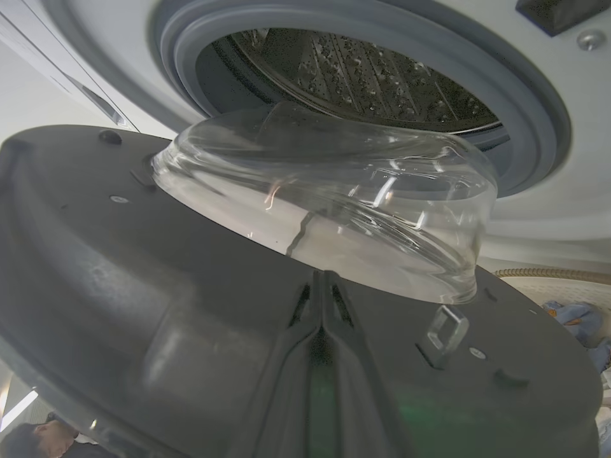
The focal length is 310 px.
nearer of the surface at column 259, row 83 and the surface at column 605, row 21: surface at column 605, row 21
the surface at column 457, row 68 ↔ the surface at column 580, row 326 distance (cm): 38.9
greater camera distance (the surface at column 580, row 326, the surface at column 457, row 68): surface at column 580, row 326
deeper object, the surface at column 458, row 55 vs the surface at column 235, row 71: surface at column 235, row 71
depth reading for the surface at column 586, row 27 (cm): 9.8
the surface at column 259, row 83 / the surface at column 605, row 21 distance (cm): 30.8
